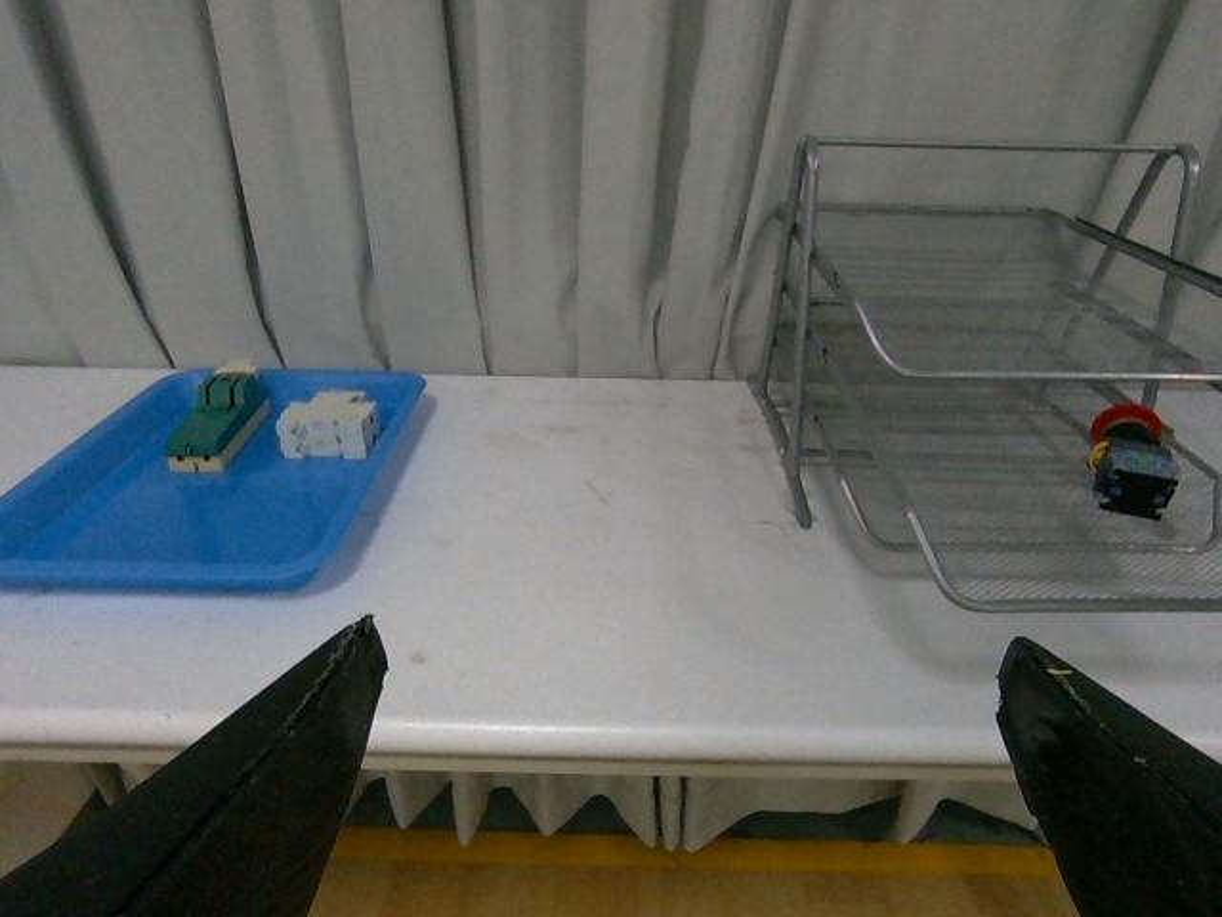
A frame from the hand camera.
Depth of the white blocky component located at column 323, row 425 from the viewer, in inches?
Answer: 25.4
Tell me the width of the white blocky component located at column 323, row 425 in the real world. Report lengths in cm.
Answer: 8.4
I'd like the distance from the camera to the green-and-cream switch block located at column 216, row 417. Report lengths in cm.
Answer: 65.8
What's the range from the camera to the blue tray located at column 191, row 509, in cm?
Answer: 59.5
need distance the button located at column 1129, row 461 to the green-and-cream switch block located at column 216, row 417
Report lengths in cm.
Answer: 67.8
